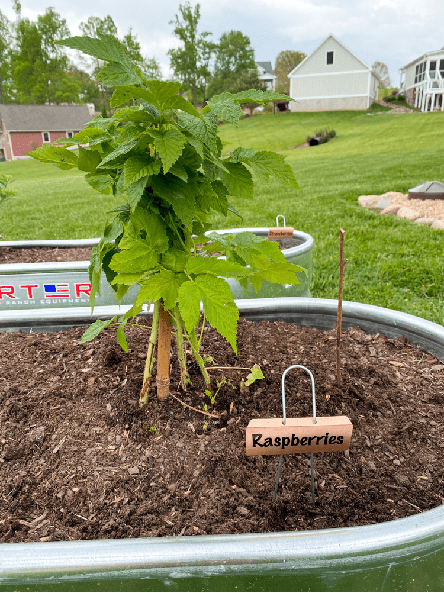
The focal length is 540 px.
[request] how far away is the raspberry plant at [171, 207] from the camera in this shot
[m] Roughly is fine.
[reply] 1.02 meters
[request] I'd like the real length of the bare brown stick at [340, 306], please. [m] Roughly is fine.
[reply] 0.31 meters
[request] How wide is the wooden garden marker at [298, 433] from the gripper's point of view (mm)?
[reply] 179 millimeters
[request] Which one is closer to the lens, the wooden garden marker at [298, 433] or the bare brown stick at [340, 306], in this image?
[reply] the wooden garden marker
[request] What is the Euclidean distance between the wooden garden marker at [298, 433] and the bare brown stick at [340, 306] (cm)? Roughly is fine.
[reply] 36 centimeters
